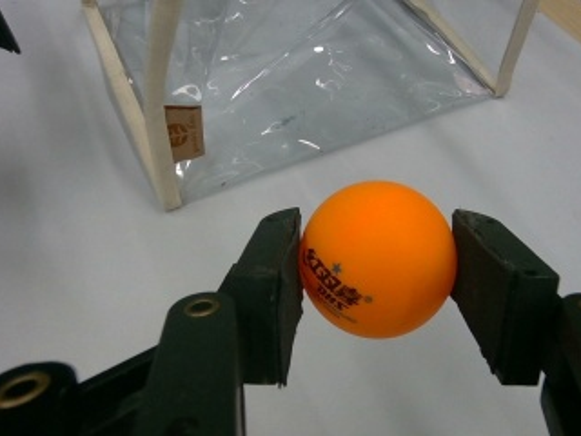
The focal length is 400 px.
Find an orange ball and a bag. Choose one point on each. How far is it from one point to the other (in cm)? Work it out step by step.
Orange ball: pixel (378, 255), depth ≈ 7.3 cm
Bag: pixel (258, 84), depth ≈ 27.8 cm
Offset in the image plane ≈ 12.2 cm
Depth offset = 27.8 - 7.3 = 20.5 cm
Straight-line distance = √(offset in the image plane² + depth offset²) = √(12.2² + 20.5²) = 23.9 cm
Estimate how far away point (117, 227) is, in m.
0.21
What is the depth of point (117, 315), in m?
0.19
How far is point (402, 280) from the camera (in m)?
0.07
